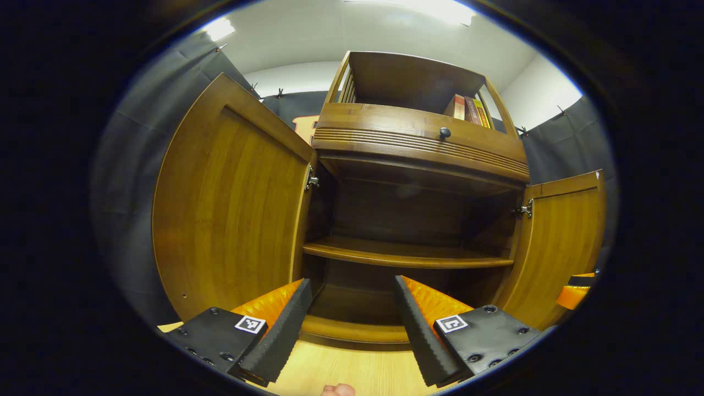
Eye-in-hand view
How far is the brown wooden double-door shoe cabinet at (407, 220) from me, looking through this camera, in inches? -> about 25.8in
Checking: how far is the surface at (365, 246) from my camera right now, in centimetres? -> about 46.3cm
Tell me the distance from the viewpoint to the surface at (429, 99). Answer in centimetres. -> about 70.2cm
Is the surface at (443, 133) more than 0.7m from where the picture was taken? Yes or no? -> no
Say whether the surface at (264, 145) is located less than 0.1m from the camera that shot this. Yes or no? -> no
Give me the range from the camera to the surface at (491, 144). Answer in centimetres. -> about 31.4cm
